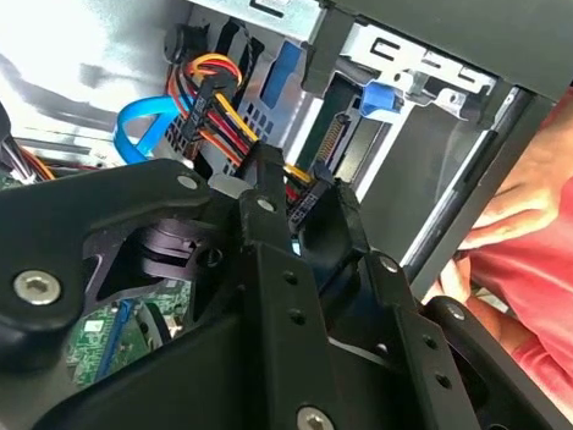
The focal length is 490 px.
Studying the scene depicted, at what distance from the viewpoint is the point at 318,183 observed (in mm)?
150

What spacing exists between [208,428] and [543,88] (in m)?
0.201

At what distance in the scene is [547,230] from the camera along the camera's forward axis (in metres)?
0.679

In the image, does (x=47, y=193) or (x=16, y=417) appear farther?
(x=47, y=193)

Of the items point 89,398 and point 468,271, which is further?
point 468,271

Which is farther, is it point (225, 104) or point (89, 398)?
point (225, 104)

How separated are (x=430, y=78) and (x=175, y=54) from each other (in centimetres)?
13.8

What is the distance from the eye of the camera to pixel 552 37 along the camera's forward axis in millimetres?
191

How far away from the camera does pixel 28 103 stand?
27.3cm

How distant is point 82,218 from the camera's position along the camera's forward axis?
0.081m

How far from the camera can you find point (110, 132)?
308 mm

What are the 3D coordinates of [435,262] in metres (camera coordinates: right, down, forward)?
(0.075, 0.024, 0.246)

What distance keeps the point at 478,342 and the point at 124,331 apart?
0.314m

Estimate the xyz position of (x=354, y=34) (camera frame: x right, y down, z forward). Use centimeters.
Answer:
(2.1, -5.6, 15.1)

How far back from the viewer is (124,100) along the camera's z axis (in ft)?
0.984

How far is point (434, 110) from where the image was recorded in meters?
0.249

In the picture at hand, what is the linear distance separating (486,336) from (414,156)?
0.510 feet

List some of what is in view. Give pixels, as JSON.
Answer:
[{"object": "black cable plug", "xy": [297, 213]}]
